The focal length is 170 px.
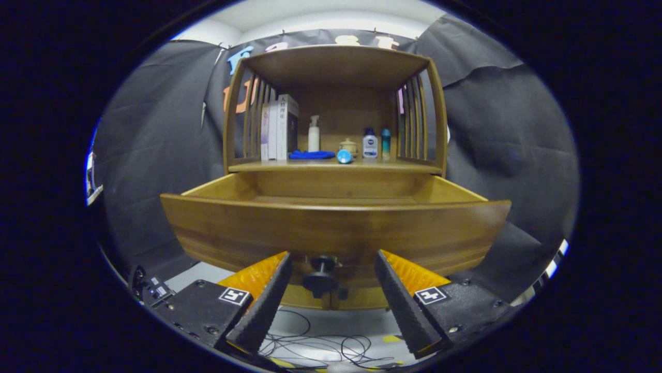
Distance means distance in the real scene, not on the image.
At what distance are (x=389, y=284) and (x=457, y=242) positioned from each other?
4.63 inches

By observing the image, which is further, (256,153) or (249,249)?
(256,153)

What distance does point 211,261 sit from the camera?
0.164 meters

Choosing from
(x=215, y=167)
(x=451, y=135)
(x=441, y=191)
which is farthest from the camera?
(x=215, y=167)

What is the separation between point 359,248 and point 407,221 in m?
0.052

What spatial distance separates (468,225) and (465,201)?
0.352 ft

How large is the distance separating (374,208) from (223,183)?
329mm

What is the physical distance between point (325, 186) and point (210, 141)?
1.006 metres

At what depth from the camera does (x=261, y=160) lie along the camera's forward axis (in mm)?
507

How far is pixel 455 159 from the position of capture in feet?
2.508

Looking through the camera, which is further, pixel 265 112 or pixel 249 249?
pixel 265 112

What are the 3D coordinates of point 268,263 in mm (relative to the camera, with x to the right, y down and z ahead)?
(-55, 69, 115)

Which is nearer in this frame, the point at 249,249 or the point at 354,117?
the point at 249,249

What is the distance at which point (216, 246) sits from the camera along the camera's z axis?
154 mm

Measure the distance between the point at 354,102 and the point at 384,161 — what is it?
347 millimetres

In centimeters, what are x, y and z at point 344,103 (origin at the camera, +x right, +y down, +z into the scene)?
(3.5, -41.1, 61.6)

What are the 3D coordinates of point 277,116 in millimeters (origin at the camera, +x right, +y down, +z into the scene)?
(-196, -282, 491)

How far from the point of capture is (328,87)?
58.8 cm

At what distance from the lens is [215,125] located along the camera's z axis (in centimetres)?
83.7

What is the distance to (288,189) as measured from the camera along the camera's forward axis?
470 millimetres

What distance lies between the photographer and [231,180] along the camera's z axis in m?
0.341

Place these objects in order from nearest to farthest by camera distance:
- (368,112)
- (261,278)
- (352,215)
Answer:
(261,278) < (352,215) < (368,112)

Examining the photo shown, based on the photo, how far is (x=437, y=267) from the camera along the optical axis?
0.157 meters
